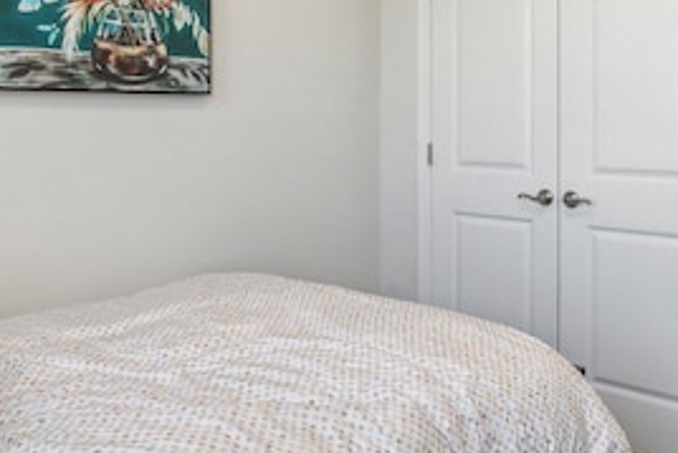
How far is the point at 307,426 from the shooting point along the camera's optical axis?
4.76 ft

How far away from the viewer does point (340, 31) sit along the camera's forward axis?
135 inches

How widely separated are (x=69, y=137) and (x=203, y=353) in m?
1.04

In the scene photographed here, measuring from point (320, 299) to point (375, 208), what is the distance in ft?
4.69

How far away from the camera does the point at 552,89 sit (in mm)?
3077

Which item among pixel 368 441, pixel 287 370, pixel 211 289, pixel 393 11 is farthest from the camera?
pixel 393 11

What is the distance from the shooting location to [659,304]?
9.56 feet

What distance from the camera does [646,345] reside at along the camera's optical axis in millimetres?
2972

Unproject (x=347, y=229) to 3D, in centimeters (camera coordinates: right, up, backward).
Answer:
(4, 0, -359)

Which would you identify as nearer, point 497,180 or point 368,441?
point 368,441

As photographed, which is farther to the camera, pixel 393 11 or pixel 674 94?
pixel 393 11

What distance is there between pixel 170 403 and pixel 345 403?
0.32 meters

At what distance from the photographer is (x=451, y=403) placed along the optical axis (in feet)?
5.26

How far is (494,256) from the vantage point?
3.37 meters

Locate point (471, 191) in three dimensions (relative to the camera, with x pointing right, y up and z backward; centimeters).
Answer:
(57, 16, -340)

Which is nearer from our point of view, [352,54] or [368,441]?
[368,441]

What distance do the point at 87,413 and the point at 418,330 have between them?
0.82m

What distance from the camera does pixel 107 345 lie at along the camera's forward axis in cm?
197

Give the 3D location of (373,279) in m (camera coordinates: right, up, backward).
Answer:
(0.16, -0.23, -3.74)

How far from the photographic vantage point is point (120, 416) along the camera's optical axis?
1.48m

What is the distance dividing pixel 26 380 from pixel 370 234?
218 centimetres

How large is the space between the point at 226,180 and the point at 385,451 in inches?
69.6

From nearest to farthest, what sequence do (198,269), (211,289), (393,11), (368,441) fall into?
(368,441)
(211,289)
(198,269)
(393,11)
